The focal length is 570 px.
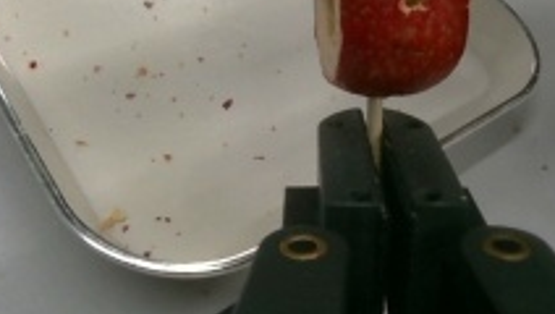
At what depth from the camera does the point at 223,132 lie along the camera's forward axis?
0.150m

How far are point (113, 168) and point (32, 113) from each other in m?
0.025

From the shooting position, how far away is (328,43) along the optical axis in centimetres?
8.4

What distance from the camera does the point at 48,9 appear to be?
16.0 centimetres

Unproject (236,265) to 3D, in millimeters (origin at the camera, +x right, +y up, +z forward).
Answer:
(-8, -21, 114)

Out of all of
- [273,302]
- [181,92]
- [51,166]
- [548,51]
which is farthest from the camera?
[548,51]

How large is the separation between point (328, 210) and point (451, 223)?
0.016m

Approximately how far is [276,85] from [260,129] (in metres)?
0.017

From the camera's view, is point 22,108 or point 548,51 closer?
point 22,108

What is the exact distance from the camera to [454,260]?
0.229 ft

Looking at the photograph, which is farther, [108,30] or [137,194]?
[108,30]

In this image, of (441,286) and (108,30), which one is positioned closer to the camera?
(441,286)

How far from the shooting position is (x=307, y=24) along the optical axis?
0.180 metres

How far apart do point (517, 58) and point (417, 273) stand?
127mm

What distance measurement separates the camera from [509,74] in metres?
0.177

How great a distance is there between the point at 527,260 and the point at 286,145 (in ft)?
0.301

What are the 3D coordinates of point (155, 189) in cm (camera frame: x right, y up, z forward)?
(-2.9, -0.8, 13.6)

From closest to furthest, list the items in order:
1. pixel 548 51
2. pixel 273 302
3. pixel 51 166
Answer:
1. pixel 273 302
2. pixel 51 166
3. pixel 548 51

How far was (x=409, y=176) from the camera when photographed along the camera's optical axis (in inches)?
3.16

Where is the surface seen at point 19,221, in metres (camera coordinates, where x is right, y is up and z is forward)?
(-0.057, -0.014, 0.129)

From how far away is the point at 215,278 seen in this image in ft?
0.427

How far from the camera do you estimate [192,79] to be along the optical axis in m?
0.157
